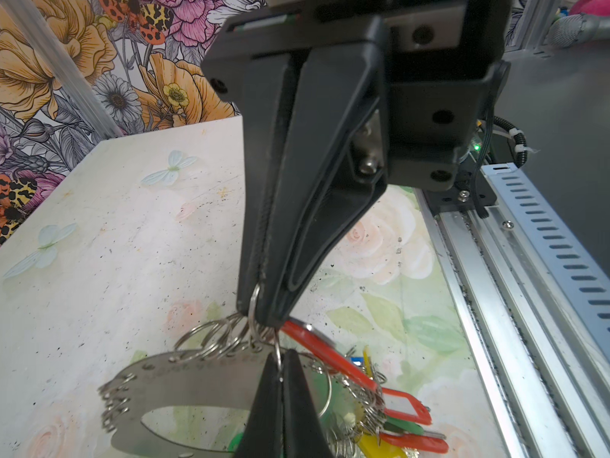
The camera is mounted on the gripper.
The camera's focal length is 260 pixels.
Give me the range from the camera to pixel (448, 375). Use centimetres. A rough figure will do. 22 centimetres.
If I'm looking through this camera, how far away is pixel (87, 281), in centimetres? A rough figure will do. 34 centimetres.
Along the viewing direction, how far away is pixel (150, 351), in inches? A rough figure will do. 11 inches.
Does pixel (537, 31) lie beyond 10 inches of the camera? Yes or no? Yes.
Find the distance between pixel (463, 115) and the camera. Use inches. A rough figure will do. 4 inches.
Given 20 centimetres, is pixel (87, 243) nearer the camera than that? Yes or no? No.
